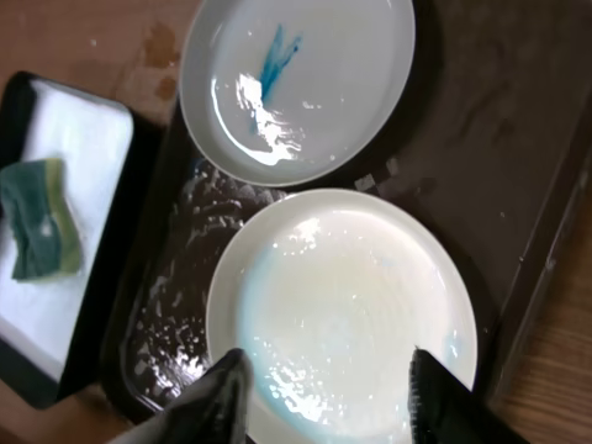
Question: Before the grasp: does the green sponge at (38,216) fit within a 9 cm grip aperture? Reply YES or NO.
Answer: YES

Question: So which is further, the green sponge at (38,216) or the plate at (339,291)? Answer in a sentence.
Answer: In this photo, of the green sponge at (38,216) and the plate at (339,291), the more distant one is the green sponge.

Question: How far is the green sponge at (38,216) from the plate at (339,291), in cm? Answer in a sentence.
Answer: The green sponge at (38,216) and the plate at (339,291) sit about 29.2 cm from each other.

